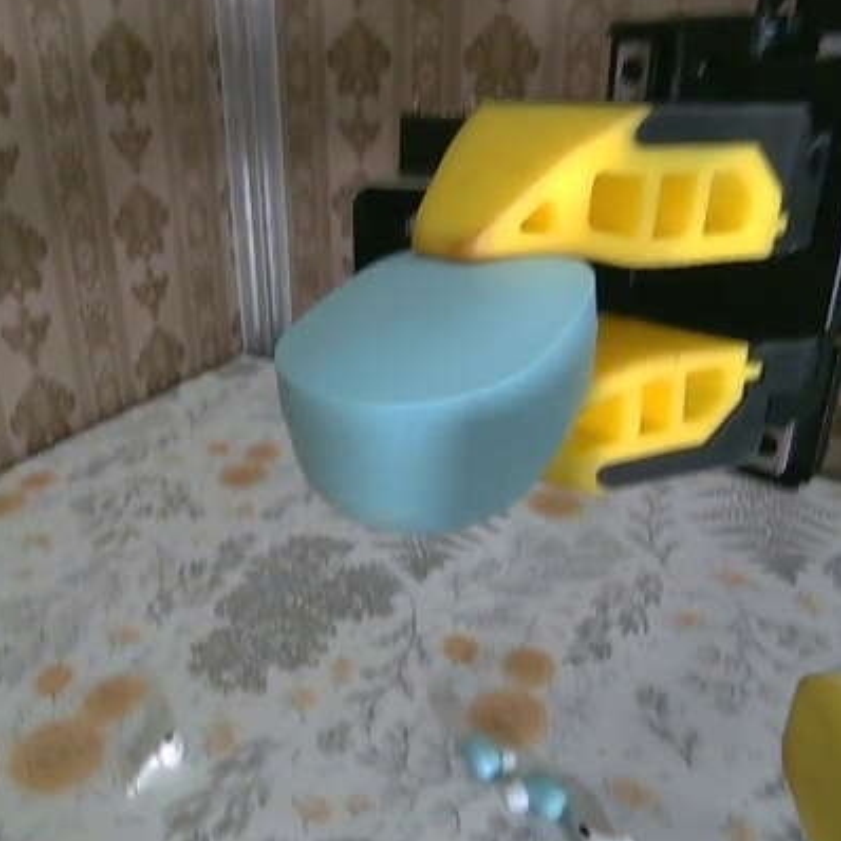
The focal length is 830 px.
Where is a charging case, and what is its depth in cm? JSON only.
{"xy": [438, 394], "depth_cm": 10.3}
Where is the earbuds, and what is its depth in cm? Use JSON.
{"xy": [539, 793], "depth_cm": 35.5}
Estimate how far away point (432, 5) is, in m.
0.703
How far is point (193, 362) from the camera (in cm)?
85.1
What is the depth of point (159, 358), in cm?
81.0
